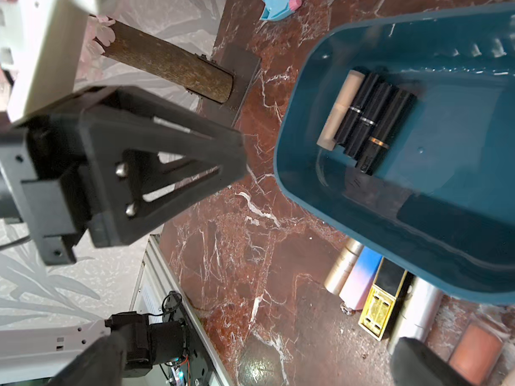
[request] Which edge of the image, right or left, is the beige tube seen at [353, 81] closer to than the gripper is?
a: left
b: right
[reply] b
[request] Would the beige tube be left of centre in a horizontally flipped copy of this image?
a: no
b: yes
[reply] b
